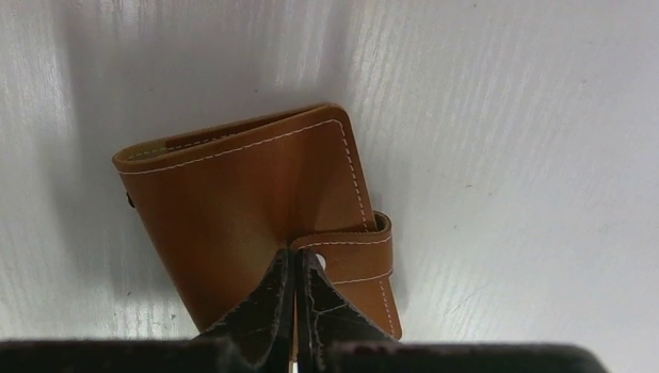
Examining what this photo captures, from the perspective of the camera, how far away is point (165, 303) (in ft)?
0.595

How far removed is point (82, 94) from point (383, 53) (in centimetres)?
9.3

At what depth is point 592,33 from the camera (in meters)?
0.145

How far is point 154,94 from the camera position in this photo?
0.141 metres

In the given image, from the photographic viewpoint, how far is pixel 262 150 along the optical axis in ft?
0.458

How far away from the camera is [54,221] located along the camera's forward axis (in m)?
0.159

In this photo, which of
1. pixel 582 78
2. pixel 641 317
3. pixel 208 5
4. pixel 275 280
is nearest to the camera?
pixel 275 280

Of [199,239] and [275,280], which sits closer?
[275,280]

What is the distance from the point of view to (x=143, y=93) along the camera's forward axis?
0.141m

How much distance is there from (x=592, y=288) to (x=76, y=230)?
0.207 m

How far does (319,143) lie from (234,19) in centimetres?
4.4

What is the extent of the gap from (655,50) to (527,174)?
0.169 feet

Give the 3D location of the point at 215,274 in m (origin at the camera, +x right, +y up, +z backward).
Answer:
(-0.040, -0.031, -0.159)

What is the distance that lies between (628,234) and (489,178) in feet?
0.215

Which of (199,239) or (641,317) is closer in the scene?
(199,239)

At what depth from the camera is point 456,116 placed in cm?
15.4

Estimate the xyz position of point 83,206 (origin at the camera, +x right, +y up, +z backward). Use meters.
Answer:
(-0.087, -0.007, -0.157)

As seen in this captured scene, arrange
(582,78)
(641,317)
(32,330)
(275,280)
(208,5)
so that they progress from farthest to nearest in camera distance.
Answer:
(641,317) → (32,330) → (582,78) → (208,5) → (275,280)

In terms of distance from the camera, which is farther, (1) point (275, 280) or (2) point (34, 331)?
(2) point (34, 331)

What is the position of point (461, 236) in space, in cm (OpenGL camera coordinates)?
(5.0, -1.9, -17.8)

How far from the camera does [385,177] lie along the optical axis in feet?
0.534

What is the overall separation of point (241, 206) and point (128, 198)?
41 millimetres

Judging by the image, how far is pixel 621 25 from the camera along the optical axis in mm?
145
